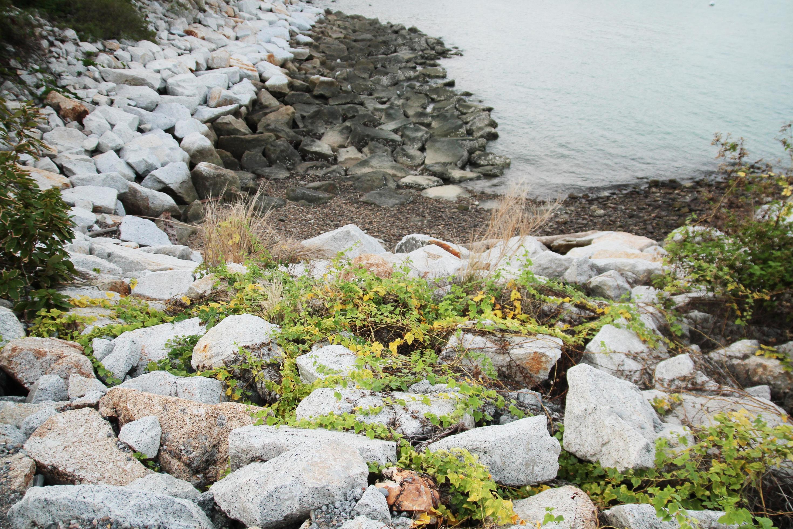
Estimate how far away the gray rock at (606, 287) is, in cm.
396.1
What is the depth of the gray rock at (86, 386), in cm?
245.7
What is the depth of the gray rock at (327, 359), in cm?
259.0
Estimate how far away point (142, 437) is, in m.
2.111
